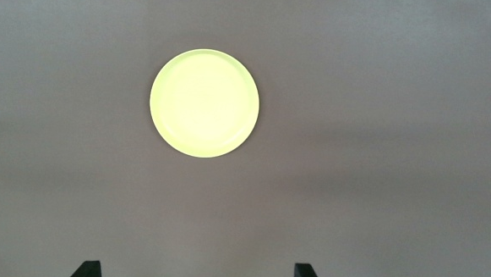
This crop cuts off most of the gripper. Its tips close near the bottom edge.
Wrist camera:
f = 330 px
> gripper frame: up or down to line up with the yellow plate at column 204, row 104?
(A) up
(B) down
A
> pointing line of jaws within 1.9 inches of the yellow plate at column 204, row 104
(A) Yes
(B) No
B
